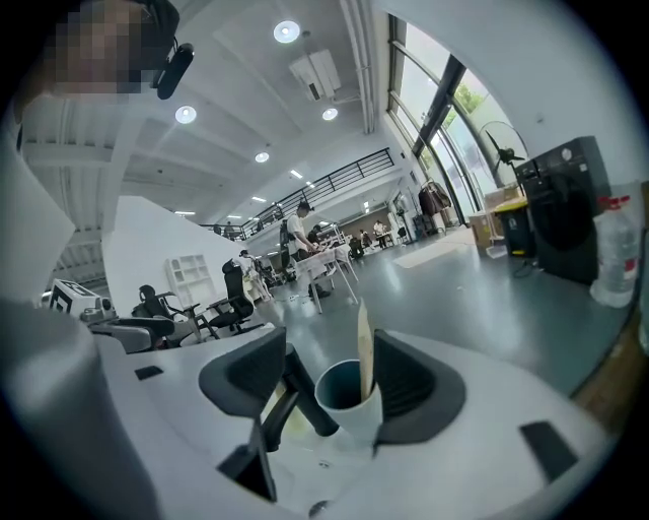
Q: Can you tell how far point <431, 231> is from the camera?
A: Roughly 4.13 m from the viewpoint.
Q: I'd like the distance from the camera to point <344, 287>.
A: Roughly 2.72 m from the viewpoint.
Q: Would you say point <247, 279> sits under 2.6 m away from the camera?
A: nope
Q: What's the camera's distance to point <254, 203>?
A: About 7.49 m.
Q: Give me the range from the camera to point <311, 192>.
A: Roughly 6.11 m.
